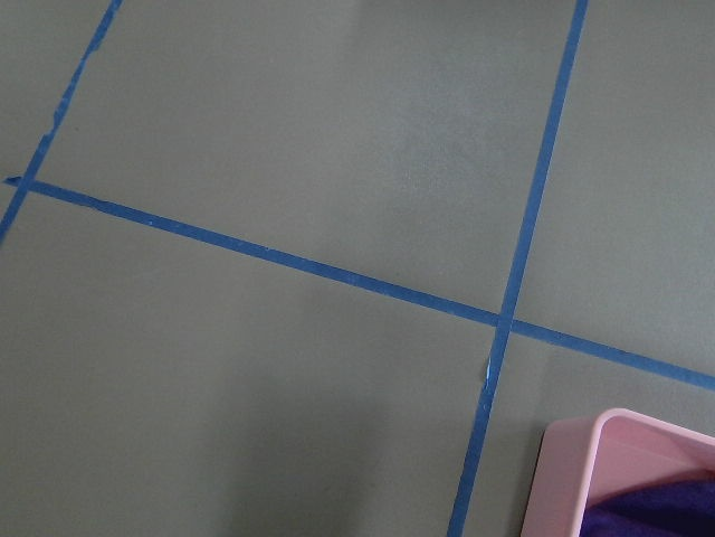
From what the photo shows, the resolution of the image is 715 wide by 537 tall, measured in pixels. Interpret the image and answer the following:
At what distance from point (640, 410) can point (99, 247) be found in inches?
16.93

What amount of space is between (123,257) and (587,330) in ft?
1.19

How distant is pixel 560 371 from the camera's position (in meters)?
0.38

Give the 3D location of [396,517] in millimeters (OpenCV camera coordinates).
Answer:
(26, 175, 360)

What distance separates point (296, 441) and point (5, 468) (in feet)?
0.70

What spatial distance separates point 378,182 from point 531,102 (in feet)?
0.49

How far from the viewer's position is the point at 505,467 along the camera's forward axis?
367 millimetres

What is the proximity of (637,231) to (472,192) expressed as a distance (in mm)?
133

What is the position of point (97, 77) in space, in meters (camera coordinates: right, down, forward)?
(-0.228, -0.165, 0.450)

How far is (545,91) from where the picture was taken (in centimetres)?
44.0

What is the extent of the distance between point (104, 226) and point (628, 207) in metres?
0.42

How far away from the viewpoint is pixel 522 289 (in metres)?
0.40

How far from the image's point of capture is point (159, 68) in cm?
45.1

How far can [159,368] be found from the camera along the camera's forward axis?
387mm

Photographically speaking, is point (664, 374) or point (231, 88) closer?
point (664, 374)

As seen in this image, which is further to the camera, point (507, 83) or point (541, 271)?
point (507, 83)

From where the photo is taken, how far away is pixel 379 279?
1.320ft

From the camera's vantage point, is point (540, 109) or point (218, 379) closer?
point (218, 379)

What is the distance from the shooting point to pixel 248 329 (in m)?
0.39

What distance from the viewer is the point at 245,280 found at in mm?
403

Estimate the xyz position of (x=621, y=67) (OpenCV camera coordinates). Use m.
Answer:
(0.227, -0.172, 0.445)
